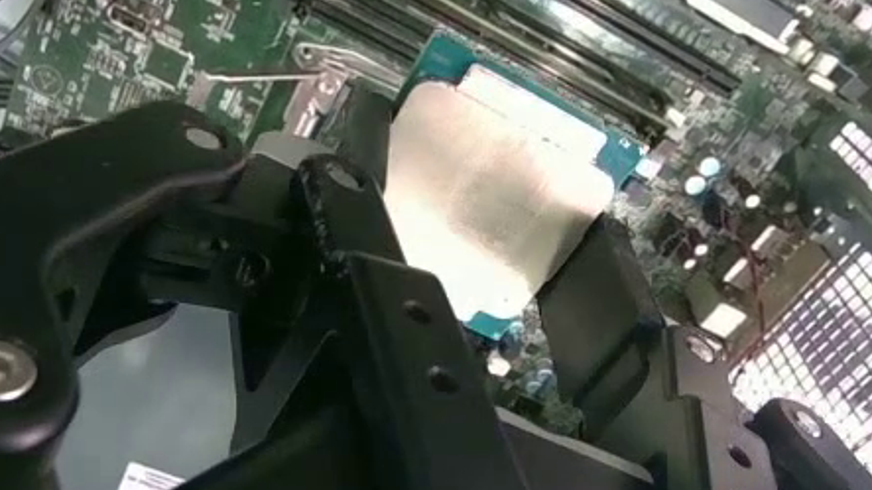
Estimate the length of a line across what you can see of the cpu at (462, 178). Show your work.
True size ~ 4.2 cm
Endpoints: (390, 133), (574, 248)
Size in pixels = sqrt((574 - 390)**2 + (248 - 133)**2) = 217 px
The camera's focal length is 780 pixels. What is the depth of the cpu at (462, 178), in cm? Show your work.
Depth = focal length * true size / size in pixels = 780 * 4.2 / 217 = 15.1 cm
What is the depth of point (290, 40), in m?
0.293
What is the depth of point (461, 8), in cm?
28.4
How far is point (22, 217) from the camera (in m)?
0.077
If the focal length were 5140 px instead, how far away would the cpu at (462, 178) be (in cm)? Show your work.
Depth = focal length * true size / size in pixels = 5140 * 4.2 / 217 = 99.5 cm
